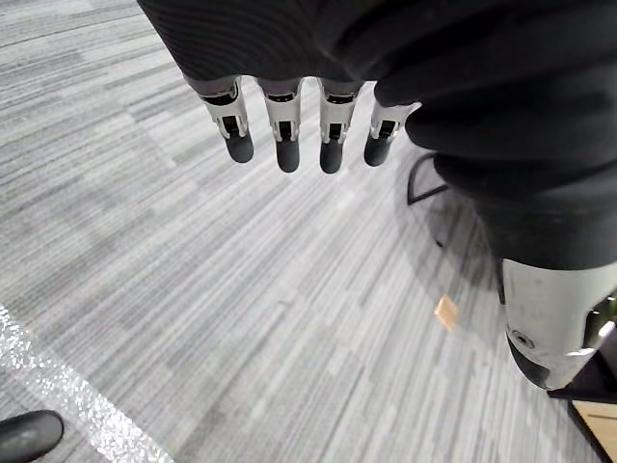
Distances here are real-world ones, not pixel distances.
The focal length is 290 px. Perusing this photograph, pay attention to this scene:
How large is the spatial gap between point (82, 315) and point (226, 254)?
0.257m

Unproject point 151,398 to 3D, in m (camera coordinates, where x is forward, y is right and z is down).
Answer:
(0.479, -0.270, 0.259)

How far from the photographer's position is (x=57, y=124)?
1.782 feet

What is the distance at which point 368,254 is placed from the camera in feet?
2.873

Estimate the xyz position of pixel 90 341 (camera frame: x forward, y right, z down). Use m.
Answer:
(0.460, -0.357, 0.160)

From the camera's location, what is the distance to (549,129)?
52 millimetres

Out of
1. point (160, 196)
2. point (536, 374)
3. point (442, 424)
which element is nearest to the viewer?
point (536, 374)

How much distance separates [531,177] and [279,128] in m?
0.125

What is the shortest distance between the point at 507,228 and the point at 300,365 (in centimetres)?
63.3

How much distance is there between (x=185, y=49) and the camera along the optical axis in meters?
0.075

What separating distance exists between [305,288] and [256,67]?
2.125ft

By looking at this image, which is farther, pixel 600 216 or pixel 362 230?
pixel 362 230

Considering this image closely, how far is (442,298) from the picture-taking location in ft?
3.377

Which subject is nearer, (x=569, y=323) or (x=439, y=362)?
(x=569, y=323)

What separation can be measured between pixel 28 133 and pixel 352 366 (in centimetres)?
80.4

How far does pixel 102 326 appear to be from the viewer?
0.475 metres

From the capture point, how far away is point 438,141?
6.9 centimetres

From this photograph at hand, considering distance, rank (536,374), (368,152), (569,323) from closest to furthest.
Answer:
(569,323) → (536,374) → (368,152)

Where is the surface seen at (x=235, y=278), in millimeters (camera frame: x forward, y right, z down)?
(621, -172, 80)

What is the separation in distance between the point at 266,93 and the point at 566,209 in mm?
113

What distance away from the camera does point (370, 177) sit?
989mm

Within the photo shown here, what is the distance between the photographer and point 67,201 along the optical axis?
1.667 feet

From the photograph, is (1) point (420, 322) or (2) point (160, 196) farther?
(1) point (420, 322)
